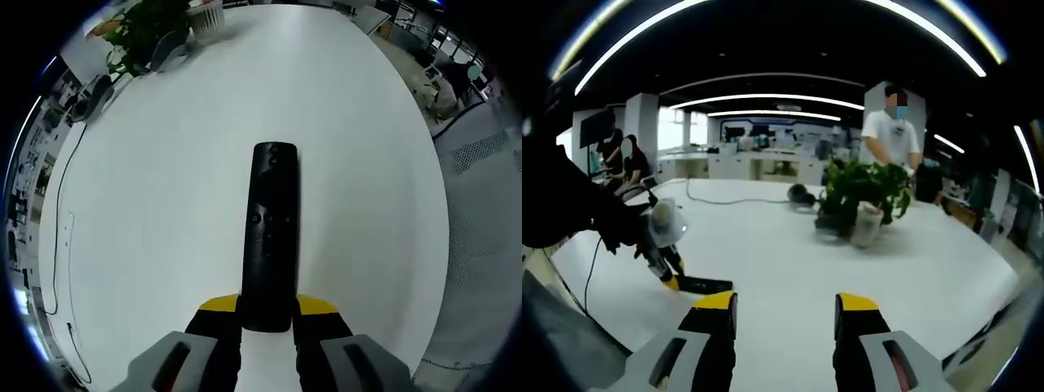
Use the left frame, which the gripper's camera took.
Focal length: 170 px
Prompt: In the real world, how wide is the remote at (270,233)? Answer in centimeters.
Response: Around 3.8 centimeters, I'd say.

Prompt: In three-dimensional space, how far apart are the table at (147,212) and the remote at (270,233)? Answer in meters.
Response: Looks like 0.131 meters.

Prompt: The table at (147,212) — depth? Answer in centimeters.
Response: 14.5 centimeters, roughly.

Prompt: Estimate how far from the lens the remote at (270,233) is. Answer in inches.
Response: The camera is 4.5 inches from the remote at (270,233).

